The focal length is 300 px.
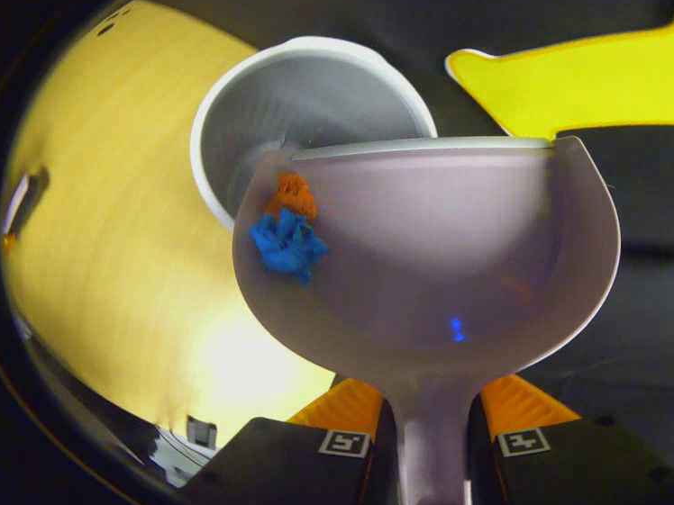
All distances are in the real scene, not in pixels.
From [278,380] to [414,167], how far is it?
43.3 cm

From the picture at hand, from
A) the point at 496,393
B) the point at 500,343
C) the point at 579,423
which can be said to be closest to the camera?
the point at 579,423

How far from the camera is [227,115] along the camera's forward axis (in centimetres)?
20.8

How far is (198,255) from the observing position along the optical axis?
15.96 inches

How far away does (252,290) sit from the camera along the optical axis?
0.138 m

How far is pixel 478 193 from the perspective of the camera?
5.77 inches

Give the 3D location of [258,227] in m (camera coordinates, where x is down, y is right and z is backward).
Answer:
(-0.015, -0.045, -0.158)

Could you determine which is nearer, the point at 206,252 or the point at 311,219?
the point at 311,219

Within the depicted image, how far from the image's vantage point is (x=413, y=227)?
16.0cm

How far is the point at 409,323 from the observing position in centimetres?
15.1

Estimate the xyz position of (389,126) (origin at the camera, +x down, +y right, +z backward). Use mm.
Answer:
(-149, 48, -272)

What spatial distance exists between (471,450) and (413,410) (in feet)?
0.106

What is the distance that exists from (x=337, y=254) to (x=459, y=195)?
0.268ft

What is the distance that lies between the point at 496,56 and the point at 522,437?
11.51 inches

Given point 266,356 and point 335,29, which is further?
point 266,356

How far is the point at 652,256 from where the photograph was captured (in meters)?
0.225

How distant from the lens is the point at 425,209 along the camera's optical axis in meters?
0.158
